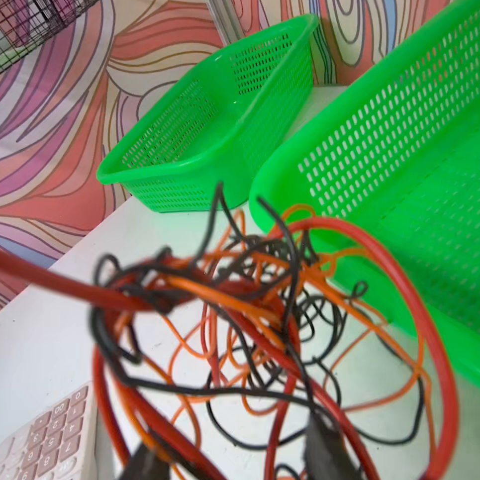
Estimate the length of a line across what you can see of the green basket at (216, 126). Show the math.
Real size: about 32.6 cm
Edges: (148, 207), (310, 36)
Size in the image = sqrt((310 - 148)^2 + (207 - 36)^2) = 236 px
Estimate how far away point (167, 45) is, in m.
0.656
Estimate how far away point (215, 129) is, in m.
0.640
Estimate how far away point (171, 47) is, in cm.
66.0
